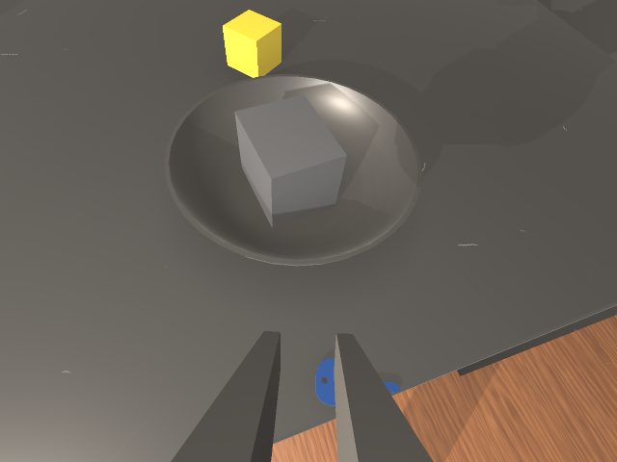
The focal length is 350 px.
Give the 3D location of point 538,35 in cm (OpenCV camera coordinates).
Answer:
(29.8, -25.4, 45.1)

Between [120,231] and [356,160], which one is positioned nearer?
[120,231]

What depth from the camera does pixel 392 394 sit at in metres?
0.21

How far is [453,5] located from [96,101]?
18.30 inches

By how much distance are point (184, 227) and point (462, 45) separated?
394 millimetres

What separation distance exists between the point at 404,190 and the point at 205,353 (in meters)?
0.17

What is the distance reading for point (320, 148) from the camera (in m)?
0.23

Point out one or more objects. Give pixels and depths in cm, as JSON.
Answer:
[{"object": "block", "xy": [289, 159], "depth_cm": 22.0}]

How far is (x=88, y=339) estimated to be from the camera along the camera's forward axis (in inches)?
8.34

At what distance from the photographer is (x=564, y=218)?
0.29 m

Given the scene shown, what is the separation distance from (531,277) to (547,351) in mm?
1108

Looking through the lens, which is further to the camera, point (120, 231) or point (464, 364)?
point (120, 231)

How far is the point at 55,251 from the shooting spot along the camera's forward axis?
0.24 meters

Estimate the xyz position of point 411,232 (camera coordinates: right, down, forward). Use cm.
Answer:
(8.0, 0.1, 27.1)

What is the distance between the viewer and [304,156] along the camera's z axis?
22.2 centimetres

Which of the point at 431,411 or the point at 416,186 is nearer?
the point at 416,186

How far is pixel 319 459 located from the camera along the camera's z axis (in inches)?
36.15

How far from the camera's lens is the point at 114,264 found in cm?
23.9
